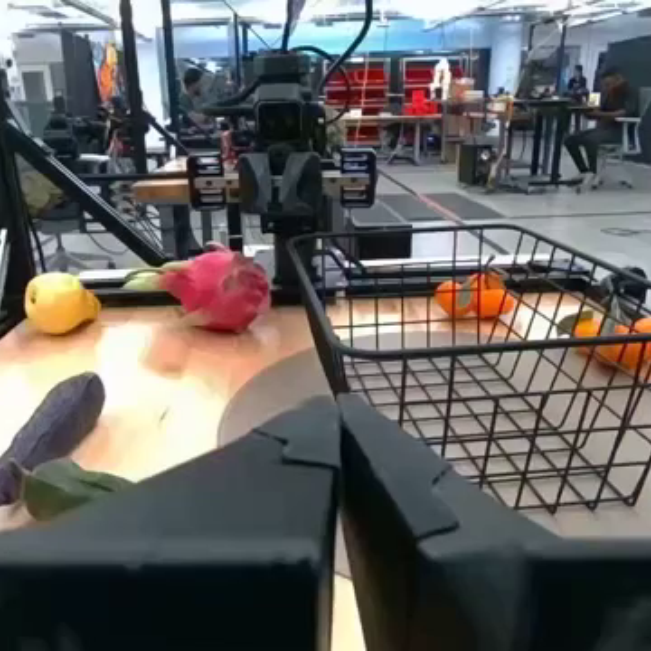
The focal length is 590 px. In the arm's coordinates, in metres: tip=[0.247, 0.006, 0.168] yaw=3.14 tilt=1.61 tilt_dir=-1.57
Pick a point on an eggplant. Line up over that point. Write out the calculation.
Eggplant: pixel (67, 415)
Spot straight below the gripper: below the picture
Offset right in the picture ≈ -0.174 m
Offset up in the picture ≈ 0.290 m
Picture right, in the arm's axes = (cos(yaw), sin(yaw)) = (cos(3.14), sin(3.14)) = (-1.000, 0.002)
Picture up, in the arm's axes = (-sin(yaw), cos(yaw)) = (-0.002, -1.000)
Move = offset right * picture right + offset up * picture up = -0.174 * (-1.000, 0.002) + 0.290 * (-0.002, -1.000) = (0.173, -0.290) m
Goal = tip + move = (0.247, 0.006) + (0.173, -0.290) = (0.420, -0.284) m
Length of the move = sqrt(0.173^2 + (-0.290)^2) = 0.338 m
Already lined up (within 0.02 m)? 0.338 >= 0.02, so no
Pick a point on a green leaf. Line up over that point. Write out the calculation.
Green leaf: pixel (58, 485)
Spot straight below the gripper: below the picture
Offset right in the picture ≈ -0.151 m
Offset up in the picture ≈ 0.207 m
Picture right, in the arm's axes = (cos(yaw), sin(yaw)) = (cos(3.14), sin(3.14)) = (-1.000, 0.002)
Picture up, in the arm's axes = (-sin(yaw), cos(yaw)) = (-0.002, -1.000)
Move = offset right * picture right + offset up * picture up = -0.151 * (-1.000, 0.002) + 0.207 * (-0.002, -1.000) = (0.151, -0.207) m
Goal = tip + move = (0.247, 0.006) + (0.151, -0.207) = (0.398, -0.201) m
Length of the move = sqrt(0.151^2 + (-0.207)^2) = 0.256 m
Already lined up (within 0.02 m)? 0.256 >= 0.02, so no
